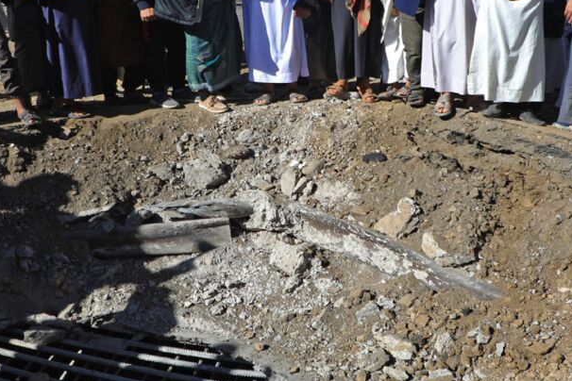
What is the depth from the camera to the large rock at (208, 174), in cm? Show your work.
Opposite edges: (182, 172), (229, 172)
Physical size across the view ≈ 35.6 cm
Size in pixels = 229 − 182 = 47 px
Focal length ≈ 800 px
Depth = focal length × physical size / size in pixels = 800 × 35.6 / 47 = 606.0 cm
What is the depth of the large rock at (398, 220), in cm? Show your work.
Opposite edges: (384, 234), (418, 202)
Physical size across the view ≈ 30.9 cm
Size in pixels = √((418 − 384)² + (234 − 202)²) = 47 px
Depth = focal length × physical size / size in pixels = 800 × 30.9 / 47 = 526.0 cm
